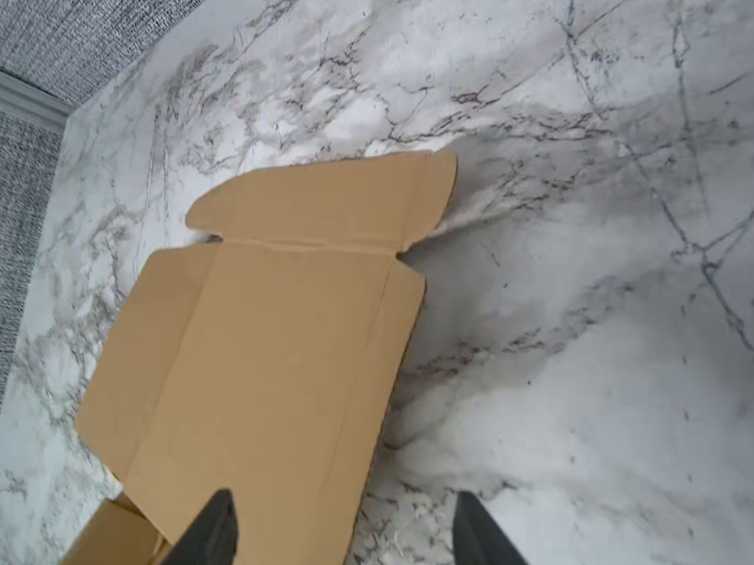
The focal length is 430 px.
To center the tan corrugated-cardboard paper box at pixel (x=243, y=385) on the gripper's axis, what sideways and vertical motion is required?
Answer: Left 5.0 cm, down 4.2 cm
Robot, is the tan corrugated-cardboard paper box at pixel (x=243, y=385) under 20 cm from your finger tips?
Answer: Yes
